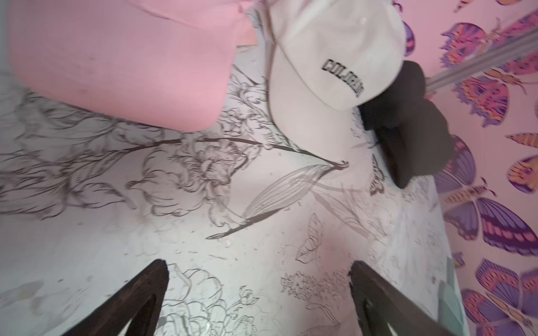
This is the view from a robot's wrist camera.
Prompt: In gripper terms, how much left/right and up/down until the tool tip points at the pink cap at column 133, row 60 (cm)? Positive means right and up.
Response: -8.8, 8.9

Prompt: In this picture, how far from the camera is the pink cap at column 133, row 60 (cm)?
Response: 13.2

